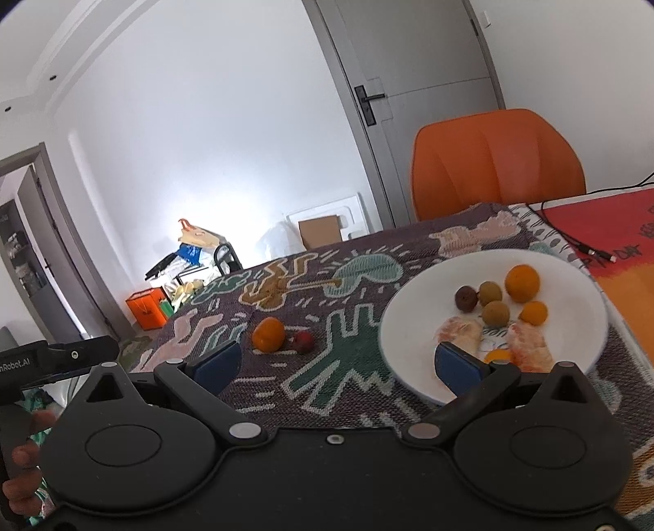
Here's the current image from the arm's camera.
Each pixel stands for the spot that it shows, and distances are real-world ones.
need distance the spot at 304,262 to the spot at 284,324
Round it. Reply in plain English.
The straight-line distance between the spot at 304,262 and the spot at 284,324 is 0.18 m.

the depth at the spot at 578,350? Round it. Reply in plain English.
The camera depth at the spot at 578,350 is 0.17 m.

Find the distance between the spot at 356,253 and the camera. Round it. Reply in plain English.
Looking through the camera, the spot at 356,253 is about 0.51 m away.

How far apart are the spot at 578,350 and the spot at 374,70 in real space, point to point? Round it. Reply in plain English.
Measured point to point, the spot at 578,350 and the spot at 374,70 are 1.64 m apart.

the spot at 374,70 or the spot at 284,324 nearer to camera
Reply in plain English.
Between the spot at 374,70 and the spot at 284,324, the one closer to the camera is the spot at 284,324.

What's the distance between the spot at 128,382 and the spot at 356,253? Round it. Reply in plain English.
From the spot at 128,382 to the spot at 356,253 it is 0.46 m.

